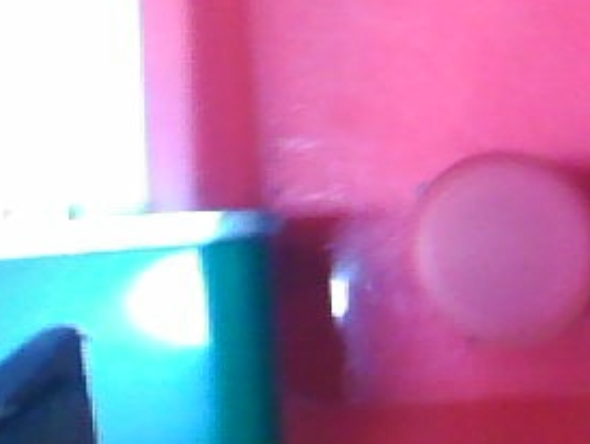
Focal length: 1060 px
What depth does the camera see the point at [175, 423] at?
8.6 inches
In this image, which is closer: the point at [558, 395] or the point at [54, 279]?
the point at [54, 279]
What distance separates the point at [285, 261] from the camera?
11.3 inches
Could you estimate how far the point at [349, 417] is from the camera?
11.1 inches
